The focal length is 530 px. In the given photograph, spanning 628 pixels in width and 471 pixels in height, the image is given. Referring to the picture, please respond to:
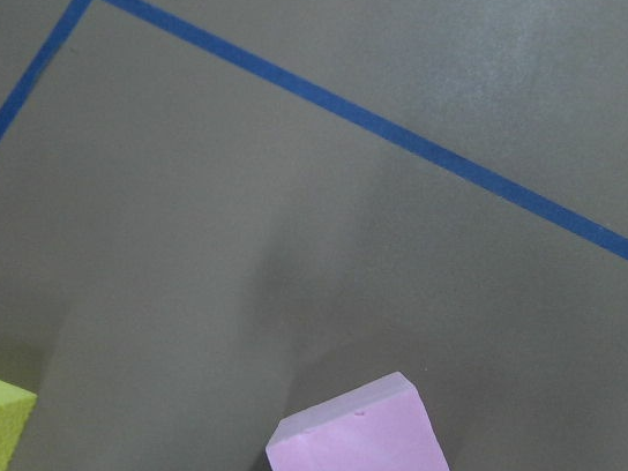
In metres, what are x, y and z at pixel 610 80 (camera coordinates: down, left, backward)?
(-0.083, -0.159, -0.281)

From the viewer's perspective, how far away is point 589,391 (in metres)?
0.256

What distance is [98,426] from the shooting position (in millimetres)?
264

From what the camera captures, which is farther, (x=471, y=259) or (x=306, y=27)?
(x=306, y=27)

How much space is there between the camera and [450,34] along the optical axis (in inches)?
11.37

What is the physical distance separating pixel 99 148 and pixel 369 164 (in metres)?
0.143

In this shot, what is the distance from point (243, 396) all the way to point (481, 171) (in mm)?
168

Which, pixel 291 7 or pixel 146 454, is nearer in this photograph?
pixel 146 454

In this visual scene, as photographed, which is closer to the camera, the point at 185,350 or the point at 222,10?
the point at 185,350

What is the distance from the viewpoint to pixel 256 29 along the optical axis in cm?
29.4

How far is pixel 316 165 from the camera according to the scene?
280 mm

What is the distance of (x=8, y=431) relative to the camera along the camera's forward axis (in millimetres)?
251

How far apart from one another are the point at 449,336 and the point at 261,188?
0.122 m

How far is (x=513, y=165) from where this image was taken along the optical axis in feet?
0.905

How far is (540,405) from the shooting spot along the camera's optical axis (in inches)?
10.10

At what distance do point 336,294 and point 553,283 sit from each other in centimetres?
11.0

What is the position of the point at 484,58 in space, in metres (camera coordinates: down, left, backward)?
(-0.096, -0.092, -0.286)

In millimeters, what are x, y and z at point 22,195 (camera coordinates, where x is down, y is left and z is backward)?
(-21, 152, -284)

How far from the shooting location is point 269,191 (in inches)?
11.00

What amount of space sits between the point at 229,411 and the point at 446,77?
20.6 centimetres

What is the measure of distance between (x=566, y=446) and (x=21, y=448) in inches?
10.51
